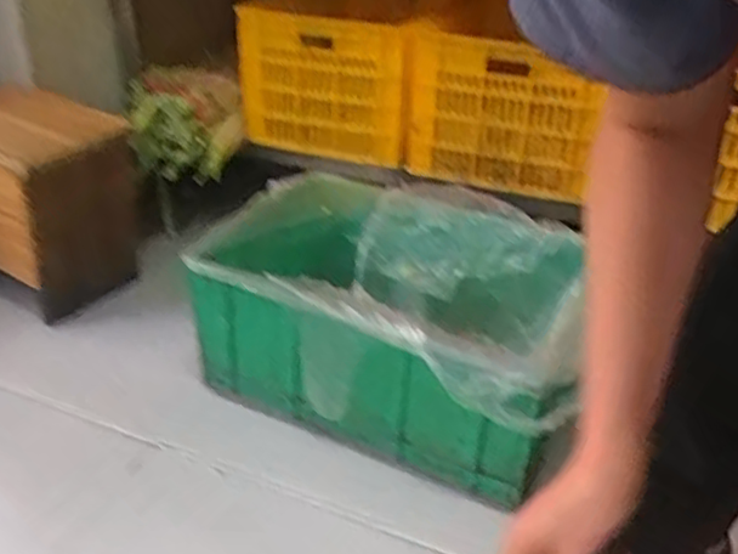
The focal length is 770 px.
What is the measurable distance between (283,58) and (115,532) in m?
0.956

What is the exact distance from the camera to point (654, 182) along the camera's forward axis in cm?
47.0

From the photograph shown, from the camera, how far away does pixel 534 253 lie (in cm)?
118.8

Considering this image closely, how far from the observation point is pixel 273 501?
40.29 inches

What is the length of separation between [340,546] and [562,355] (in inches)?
14.88

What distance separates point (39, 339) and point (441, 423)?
0.802m

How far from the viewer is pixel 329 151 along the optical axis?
1596 mm

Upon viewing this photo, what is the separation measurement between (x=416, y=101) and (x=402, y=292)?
43.2 cm

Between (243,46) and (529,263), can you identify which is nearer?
(529,263)

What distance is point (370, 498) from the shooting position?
102.8 cm

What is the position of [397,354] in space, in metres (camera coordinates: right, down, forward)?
(0.037, 0.099, 0.997)

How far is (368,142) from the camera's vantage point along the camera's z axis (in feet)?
5.074

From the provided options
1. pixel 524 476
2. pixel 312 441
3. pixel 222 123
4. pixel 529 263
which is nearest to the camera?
pixel 524 476

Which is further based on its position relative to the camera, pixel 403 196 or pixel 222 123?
pixel 222 123

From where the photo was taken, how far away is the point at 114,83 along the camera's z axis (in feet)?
6.823

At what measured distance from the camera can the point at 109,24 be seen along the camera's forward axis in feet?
6.782

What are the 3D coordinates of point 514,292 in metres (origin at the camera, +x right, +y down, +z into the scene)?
(0.222, 0.023, 1.190)

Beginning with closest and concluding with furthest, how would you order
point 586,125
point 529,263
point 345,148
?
point 529,263
point 586,125
point 345,148

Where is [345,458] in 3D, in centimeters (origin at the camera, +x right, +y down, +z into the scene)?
(-3.3, 24.9, 105.8)

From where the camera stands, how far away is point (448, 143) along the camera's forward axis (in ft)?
4.722

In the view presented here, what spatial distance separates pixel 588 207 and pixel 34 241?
110.1 cm

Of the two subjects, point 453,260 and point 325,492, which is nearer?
point 325,492

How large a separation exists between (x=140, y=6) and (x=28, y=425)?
1.041 meters
